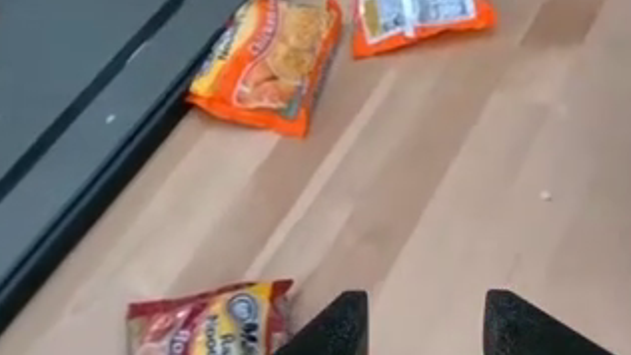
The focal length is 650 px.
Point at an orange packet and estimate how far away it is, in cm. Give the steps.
Position in the image: (262, 74)
Edge pixels: (218, 40), (324, 75)
Size in pixels = √((324 - 218)² + (75 - 40)²) = 112 px
Actual size ≈ 9.3 cm
Depth = focal length × actual size / size in pixels = 650 × 9.3 / 112 = 54.0 cm
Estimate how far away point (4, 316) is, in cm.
46.8
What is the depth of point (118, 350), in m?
0.440
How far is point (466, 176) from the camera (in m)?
0.466
